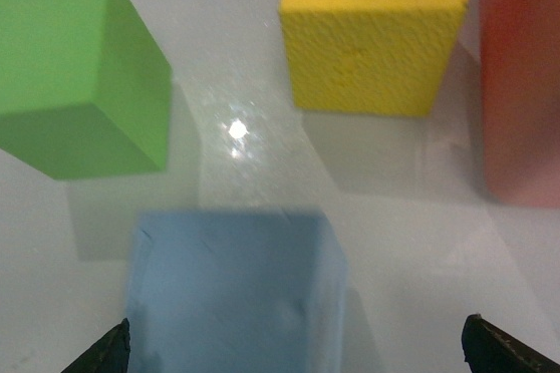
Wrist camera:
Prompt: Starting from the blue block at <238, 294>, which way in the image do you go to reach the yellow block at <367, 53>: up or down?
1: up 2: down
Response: 1

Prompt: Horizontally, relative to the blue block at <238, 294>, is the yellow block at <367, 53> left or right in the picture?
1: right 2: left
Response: 1

